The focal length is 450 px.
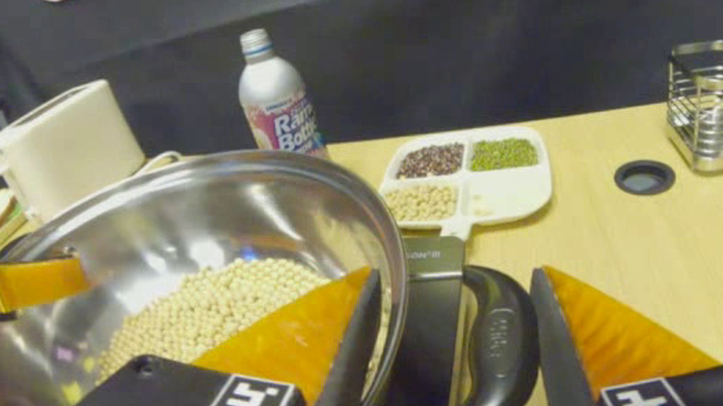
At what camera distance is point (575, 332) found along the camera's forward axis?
104 millimetres

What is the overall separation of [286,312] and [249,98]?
1.020ft

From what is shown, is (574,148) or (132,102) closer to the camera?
(574,148)

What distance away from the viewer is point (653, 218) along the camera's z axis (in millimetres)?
280

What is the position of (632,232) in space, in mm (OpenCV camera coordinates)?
(190, 34, 278)

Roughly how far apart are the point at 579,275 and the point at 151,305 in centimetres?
29.2

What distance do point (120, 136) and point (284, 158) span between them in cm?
50.1

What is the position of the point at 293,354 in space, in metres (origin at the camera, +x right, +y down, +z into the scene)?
(-0.019, 0.045, 0.109)

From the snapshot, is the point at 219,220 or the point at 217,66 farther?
the point at 217,66

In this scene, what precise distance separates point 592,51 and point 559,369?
55.3 centimetres

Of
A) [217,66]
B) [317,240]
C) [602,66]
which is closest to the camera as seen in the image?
[317,240]

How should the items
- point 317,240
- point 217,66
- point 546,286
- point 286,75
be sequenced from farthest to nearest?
point 217,66 > point 286,75 > point 317,240 > point 546,286

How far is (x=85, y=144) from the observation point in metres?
0.556

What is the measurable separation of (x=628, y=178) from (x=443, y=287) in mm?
209

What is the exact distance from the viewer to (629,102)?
528mm

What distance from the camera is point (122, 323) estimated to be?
0.882ft

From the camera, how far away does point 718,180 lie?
0.277 meters

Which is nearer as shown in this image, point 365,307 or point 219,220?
point 365,307

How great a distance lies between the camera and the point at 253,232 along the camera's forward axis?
29.7cm

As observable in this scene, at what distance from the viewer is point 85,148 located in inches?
21.85

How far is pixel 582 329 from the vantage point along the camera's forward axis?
104mm

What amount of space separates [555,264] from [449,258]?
0.080 meters

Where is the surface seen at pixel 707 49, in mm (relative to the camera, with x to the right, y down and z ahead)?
(307, -142, 284)
